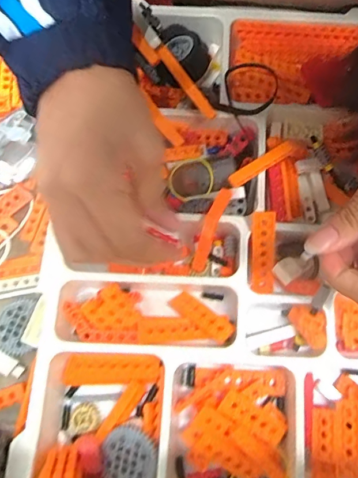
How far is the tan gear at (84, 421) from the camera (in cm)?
28.2
